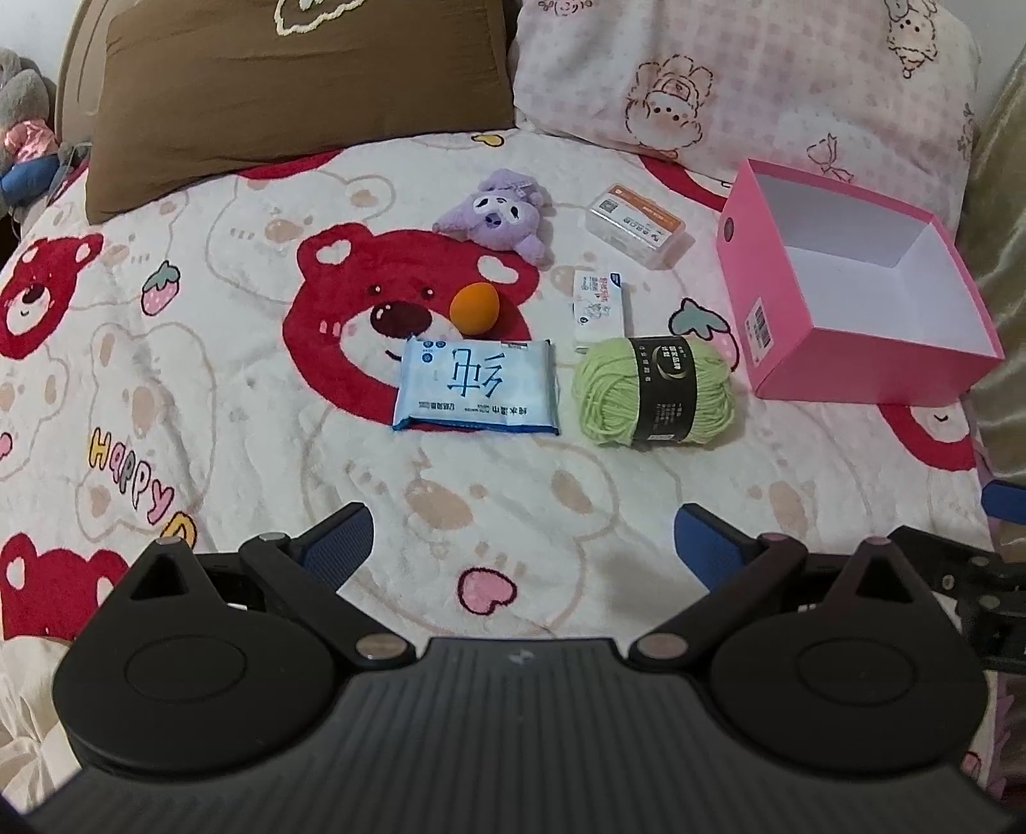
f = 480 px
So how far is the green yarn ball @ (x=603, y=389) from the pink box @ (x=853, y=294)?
36.8 centimeters
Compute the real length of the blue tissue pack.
12.0 centimeters
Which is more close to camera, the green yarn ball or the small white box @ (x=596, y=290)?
The green yarn ball
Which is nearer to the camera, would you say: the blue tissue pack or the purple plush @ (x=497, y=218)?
The blue tissue pack
